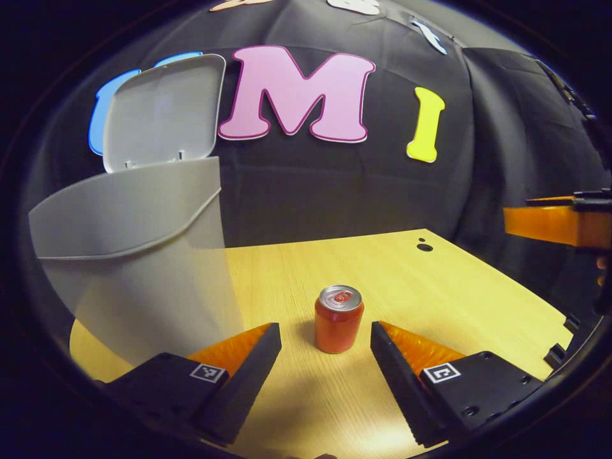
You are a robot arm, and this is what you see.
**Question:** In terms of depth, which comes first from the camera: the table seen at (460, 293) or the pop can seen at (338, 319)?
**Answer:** The pop can.

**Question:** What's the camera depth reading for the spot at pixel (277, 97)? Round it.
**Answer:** 36 centimeters.

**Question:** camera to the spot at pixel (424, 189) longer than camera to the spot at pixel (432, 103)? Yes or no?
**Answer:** Yes.

